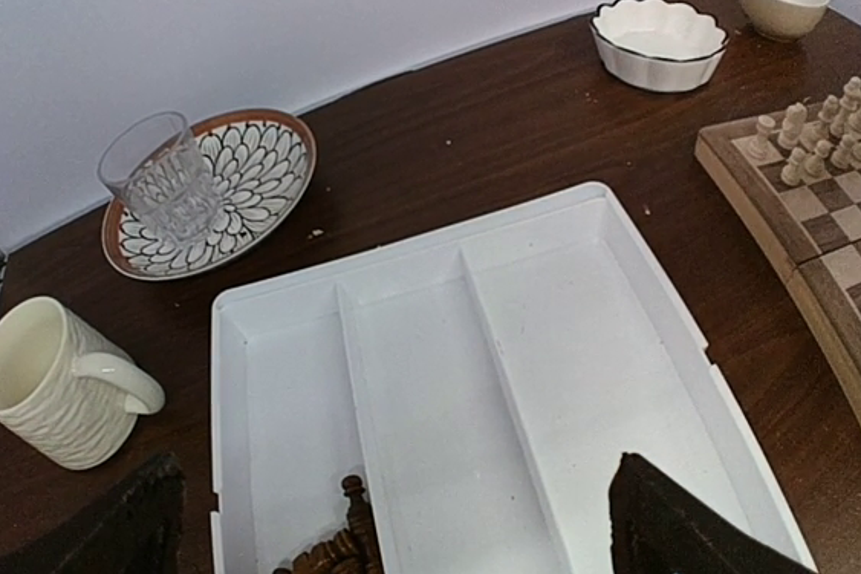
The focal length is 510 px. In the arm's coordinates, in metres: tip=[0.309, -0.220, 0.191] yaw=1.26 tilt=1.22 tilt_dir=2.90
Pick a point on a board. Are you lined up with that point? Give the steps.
Board: at (809, 227)
Going straight down, the gripper lands: below the picture
Gap right in the picture ~ 0.256 m
Gap up in the picture ~ 0.164 m
Picture right, in the arm's axes = (cos(yaw), sin(yaw)) = (cos(1.26), sin(1.26)) = (0.306, 0.952)
Picture up, in the arm's axes = (-sin(yaw), cos(yaw)) = (-0.952, 0.306)
Move = gap right * picture right + gap up * picture up = 0.256 * (0.306, 0.952) + 0.164 * (-0.952, 0.306) = (-0.078, 0.294) m
Target = tip + move = (0.309, -0.220) + (-0.078, 0.294) = (0.231, 0.074) m
Distance to move = sqrt((-0.078)**2 + 0.294**2) = 0.304 m
Lined up (within 0.02 m)? 0.304 >= 0.02, so no
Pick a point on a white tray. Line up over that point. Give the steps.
White tray: at (476, 365)
Going straight down, the gripper lands: below the picture
Gap right in the picture ~ 0.013 m
Gap up in the picture ~ 0.122 m
Picture right, in the arm's axes = (cos(yaw), sin(yaw)) = (cos(1.26), sin(1.26)) = (0.306, 0.952)
Picture up, in the arm's axes = (-sin(yaw), cos(yaw)) = (-0.952, 0.306)
Move = gap right * picture right + gap up * picture up = 0.013 * (0.306, 0.952) + 0.122 * (-0.952, 0.306) = (-0.112, 0.050) m
Target = tip + move = (0.309, -0.220) + (-0.112, 0.050) = (0.197, -0.170) m
Distance to move = sqrt((-0.112)**2 + 0.050**2) = 0.123 m
Already lined up (within 0.02 m)? 0.123 >= 0.02, so no
